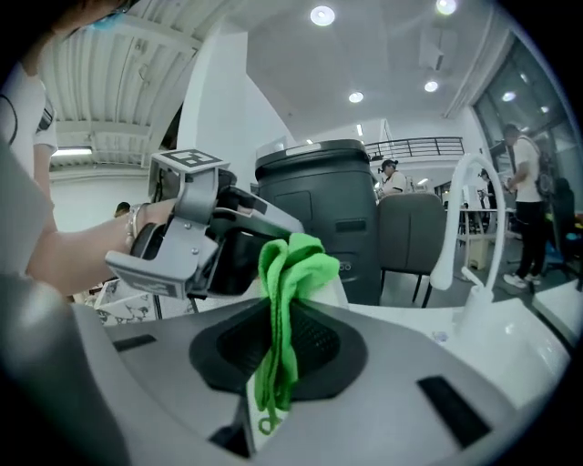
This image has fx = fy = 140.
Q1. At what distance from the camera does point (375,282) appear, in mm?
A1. 505 millimeters

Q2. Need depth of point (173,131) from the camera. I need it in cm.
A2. 154.8 centimeters

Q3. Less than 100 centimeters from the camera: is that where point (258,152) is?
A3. no

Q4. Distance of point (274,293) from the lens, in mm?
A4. 97 millimeters

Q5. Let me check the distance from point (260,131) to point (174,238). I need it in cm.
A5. 261.1 centimeters

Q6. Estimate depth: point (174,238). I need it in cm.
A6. 8.3 centimeters

